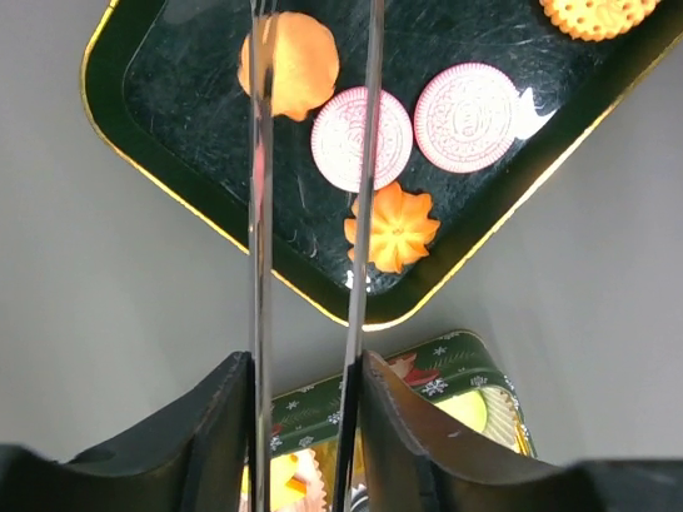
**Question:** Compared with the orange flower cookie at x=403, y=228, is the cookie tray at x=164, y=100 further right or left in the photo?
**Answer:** Left.

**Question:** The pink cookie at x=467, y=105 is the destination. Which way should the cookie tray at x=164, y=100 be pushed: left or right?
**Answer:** Right.

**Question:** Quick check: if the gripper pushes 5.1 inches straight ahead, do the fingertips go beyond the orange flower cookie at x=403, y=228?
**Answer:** Yep.

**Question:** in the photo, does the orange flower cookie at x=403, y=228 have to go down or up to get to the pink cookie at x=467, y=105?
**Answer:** Up.

